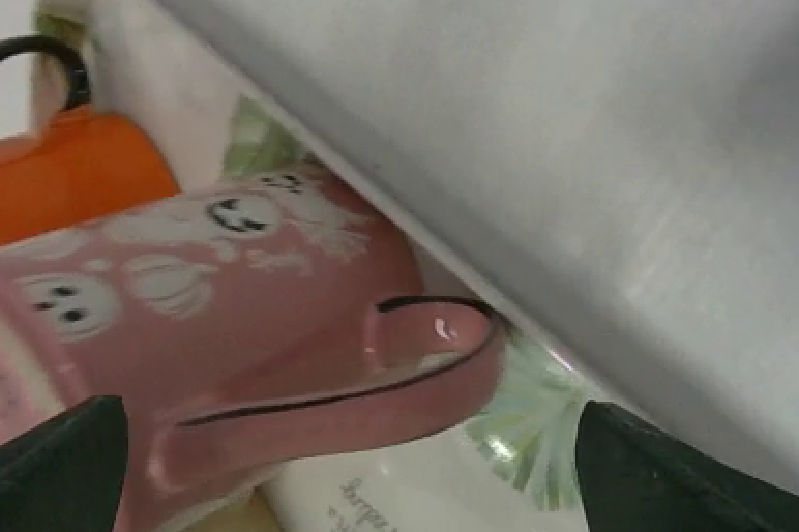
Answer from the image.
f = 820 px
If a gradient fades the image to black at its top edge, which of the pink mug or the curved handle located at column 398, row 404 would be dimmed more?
the pink mug
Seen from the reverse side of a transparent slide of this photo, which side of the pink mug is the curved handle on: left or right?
left
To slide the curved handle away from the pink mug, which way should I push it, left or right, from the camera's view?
right
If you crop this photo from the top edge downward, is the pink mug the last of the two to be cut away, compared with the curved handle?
no
